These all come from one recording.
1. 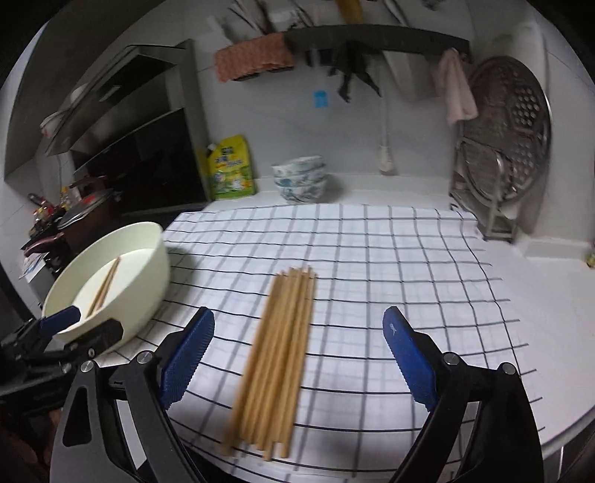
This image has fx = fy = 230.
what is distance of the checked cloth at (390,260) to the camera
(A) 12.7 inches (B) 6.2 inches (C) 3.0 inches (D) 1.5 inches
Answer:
A
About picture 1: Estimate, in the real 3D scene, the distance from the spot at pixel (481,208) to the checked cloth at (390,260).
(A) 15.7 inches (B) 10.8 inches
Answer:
B
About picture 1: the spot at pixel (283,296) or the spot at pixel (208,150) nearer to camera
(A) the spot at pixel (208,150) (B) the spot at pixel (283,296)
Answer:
B
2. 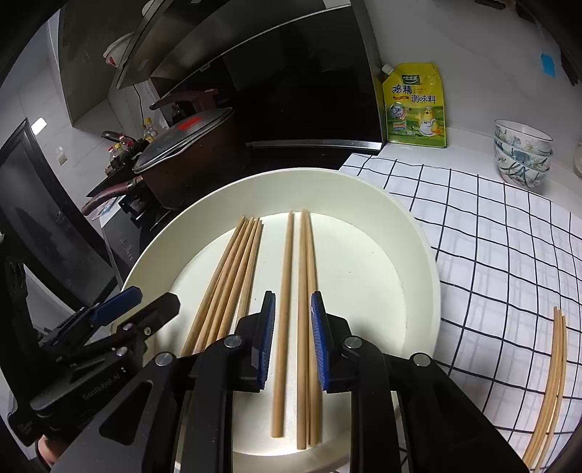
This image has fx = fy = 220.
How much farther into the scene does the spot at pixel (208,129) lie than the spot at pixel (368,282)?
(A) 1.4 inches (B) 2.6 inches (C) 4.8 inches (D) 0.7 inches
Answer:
B
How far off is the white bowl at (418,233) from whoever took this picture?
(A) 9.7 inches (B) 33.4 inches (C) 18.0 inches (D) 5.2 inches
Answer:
D
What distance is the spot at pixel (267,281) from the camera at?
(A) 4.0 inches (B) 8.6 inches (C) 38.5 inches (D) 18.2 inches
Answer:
B
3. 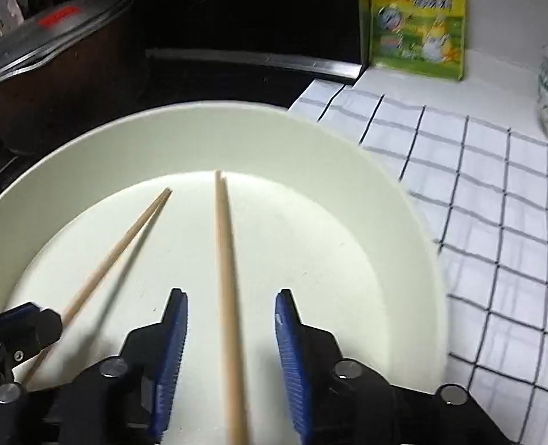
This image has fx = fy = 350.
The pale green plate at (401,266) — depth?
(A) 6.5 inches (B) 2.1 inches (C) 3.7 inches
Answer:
A
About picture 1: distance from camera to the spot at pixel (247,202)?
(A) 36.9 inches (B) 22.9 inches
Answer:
B
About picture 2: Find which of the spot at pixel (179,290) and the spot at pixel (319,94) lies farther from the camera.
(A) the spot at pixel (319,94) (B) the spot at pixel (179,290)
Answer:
A
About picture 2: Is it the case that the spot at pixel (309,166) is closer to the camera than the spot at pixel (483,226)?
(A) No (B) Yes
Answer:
A
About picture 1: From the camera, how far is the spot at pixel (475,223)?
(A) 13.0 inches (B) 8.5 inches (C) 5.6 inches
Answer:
A
